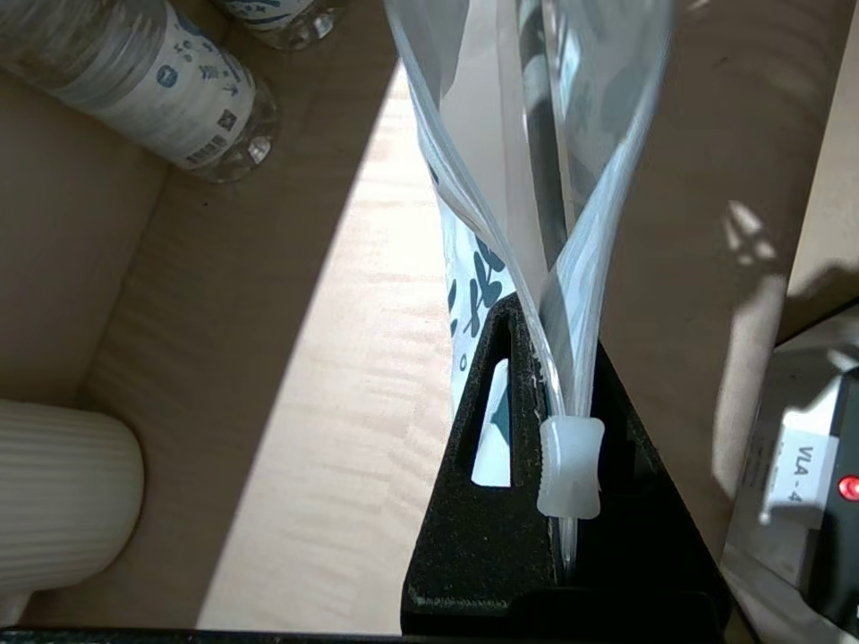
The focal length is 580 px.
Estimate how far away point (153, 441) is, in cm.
31.5
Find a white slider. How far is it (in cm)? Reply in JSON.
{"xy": [569, 466], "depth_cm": 7.6}
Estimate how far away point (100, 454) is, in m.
0.29
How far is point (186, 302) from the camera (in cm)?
33.2
